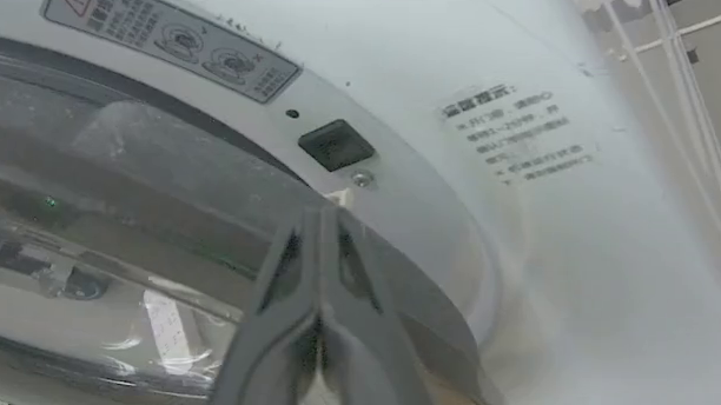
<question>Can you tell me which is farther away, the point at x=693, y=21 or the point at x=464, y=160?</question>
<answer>The point at x=693, y=21</answer>
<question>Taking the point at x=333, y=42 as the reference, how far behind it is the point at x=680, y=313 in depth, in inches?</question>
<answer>4.4 inches</answer>
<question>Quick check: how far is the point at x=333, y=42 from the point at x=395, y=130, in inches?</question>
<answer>1.3 inches</answer>
